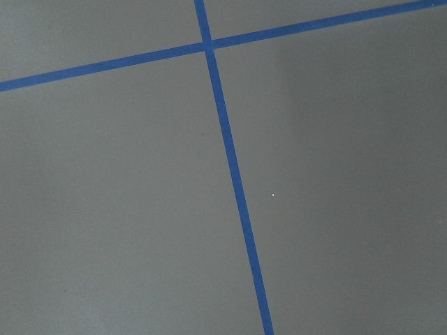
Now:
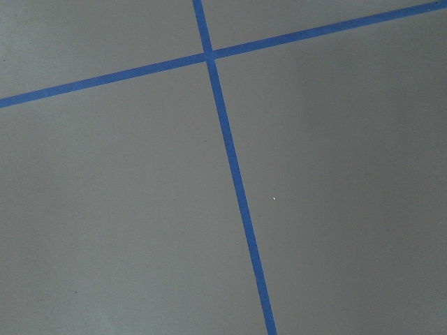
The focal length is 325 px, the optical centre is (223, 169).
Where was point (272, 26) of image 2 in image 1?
[274, 16]
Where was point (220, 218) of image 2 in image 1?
[217, 215]
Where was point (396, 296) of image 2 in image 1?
[394, 295]
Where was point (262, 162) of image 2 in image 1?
[262, 157]
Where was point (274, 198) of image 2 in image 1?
[273, 195]
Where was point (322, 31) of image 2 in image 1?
[325, 23]
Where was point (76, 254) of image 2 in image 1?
[65, 251]
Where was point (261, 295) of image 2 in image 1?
[258, 294]
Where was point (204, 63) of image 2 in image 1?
[203, 52]
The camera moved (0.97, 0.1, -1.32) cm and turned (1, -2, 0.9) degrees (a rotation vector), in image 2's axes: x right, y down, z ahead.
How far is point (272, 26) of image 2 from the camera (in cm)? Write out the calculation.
Same point in image 1: (274, 16)
Lens distortion: small
With the camera's turn undone = (274, 16) rotated by (-1, 2, -0.9) degrees = (283, 21)
Parallax in x = 283 − 272 = 11 px
Pixels from centre = 283 − 223 = 60 px
Depth = (focal length × move right − pixels from centre × move ahead) ÷ parallax = (325 × 0.97 − 60 × (-1.32)) ÷ 11 = (315.25 − (-79.2)) ÷ 11 = 394.45 ÷ 11 = 35.9 cm
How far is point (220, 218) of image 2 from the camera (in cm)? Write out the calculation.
Same point in image 1: (217, 215)
Lens distortion: small
With the camera's turn undone = (217, 215) rotated by (-1, 2, -0.9) degrees = (229, 221)
Parallax in x = 229 − 220 = 9 px, too small to triangulate
Depth by eye ≈ 36.0 cm
